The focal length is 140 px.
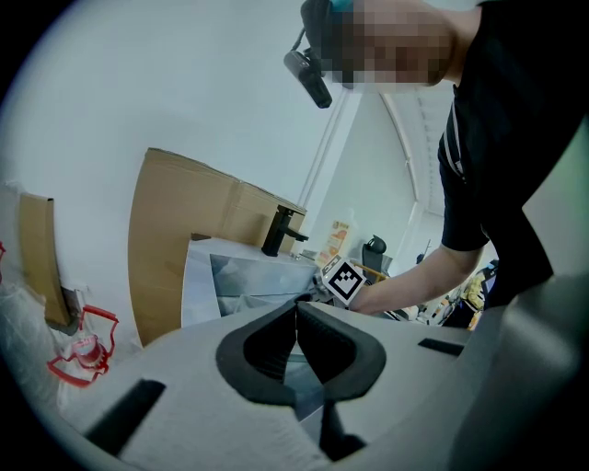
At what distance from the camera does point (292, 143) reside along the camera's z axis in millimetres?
498

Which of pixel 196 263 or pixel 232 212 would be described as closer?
pixel 196 263

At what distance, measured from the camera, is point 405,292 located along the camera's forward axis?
22.5cm

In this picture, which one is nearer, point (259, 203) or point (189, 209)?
point (189, 209)

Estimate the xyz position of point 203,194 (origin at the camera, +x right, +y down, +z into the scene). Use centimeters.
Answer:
(-27.1, -12.0, 36.7)

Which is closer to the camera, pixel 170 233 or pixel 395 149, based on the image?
pixel 170 233

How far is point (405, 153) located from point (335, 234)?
2.732m

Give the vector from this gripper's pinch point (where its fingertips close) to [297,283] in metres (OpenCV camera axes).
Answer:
(0.008, 0.139, 0.410)

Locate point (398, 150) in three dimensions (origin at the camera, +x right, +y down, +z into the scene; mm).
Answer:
(1696, -1358, 1712)

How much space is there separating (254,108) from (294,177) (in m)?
0.301

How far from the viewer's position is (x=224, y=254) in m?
0.333

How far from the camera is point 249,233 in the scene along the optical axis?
0.487 m

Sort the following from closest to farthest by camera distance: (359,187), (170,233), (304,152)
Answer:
(170,233) < (304,152) < (359,187)

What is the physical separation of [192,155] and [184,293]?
38.1cm

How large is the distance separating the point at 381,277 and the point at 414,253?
3343 mm

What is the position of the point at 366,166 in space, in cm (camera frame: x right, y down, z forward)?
(78.7, -72.9, 130.8)

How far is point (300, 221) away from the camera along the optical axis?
1.968ft

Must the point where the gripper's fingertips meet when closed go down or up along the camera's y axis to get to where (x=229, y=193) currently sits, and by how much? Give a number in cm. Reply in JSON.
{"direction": "up", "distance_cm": 18.4}

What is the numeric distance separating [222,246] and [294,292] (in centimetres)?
32.7

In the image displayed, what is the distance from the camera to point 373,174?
1413mm

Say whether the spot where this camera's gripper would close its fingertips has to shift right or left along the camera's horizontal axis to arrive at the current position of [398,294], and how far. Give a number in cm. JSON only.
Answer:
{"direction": "right", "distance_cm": 20.8}

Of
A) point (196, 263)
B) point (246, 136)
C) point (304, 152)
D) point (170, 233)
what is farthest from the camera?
point (304, 152)

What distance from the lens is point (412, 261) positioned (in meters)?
3.119

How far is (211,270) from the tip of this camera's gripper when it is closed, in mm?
216

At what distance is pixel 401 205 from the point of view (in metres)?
2.301

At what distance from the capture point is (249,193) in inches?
17.60

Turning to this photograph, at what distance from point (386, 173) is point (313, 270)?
6.211 ft
